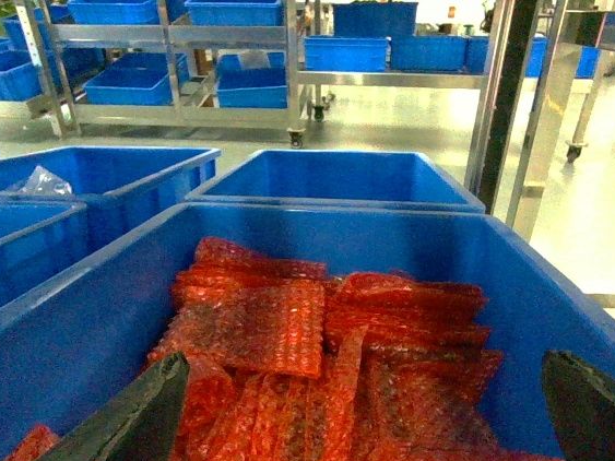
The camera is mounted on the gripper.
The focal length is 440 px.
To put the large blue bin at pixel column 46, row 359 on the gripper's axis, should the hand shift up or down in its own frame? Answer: Down
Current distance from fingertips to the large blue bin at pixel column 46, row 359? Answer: Around 0.238 m
